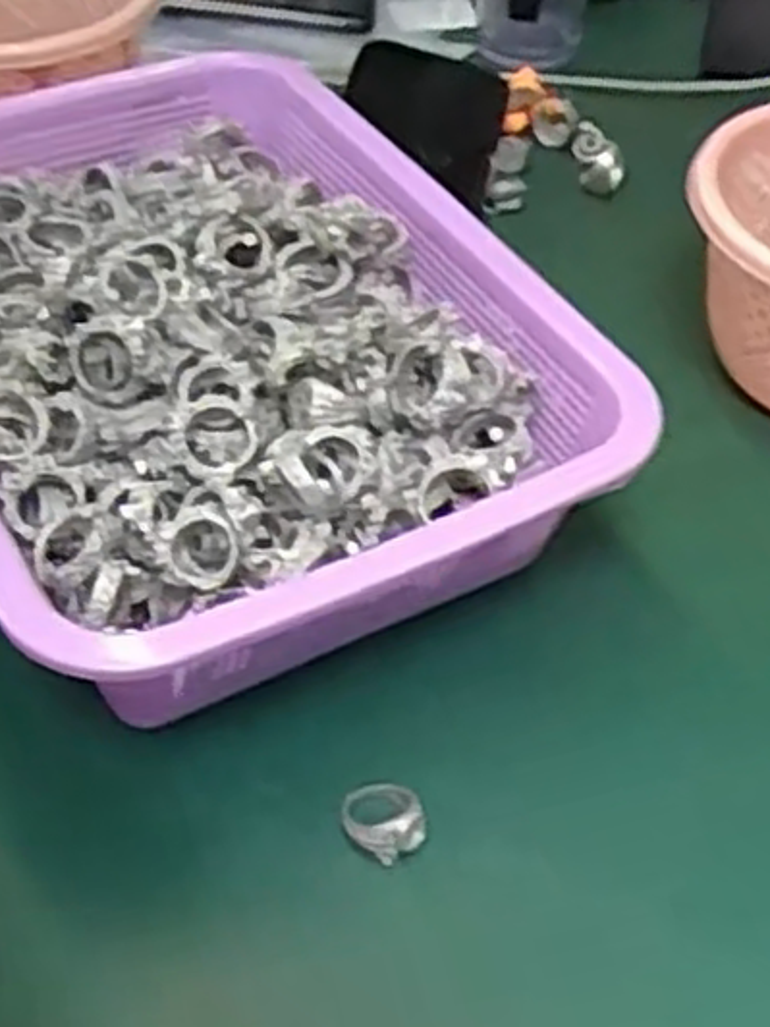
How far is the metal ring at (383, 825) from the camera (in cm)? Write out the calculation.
Edges: (340, 824), (427, 824)
Actual size ≈ 2.6 cm
Apparent size = 427 − 340 = 87 px
Focal length ≈ 1320 px
Depth = focal length × actual size ÷ apparent size = 1320 × 2.6 ÷ 87 = 39.4 cm
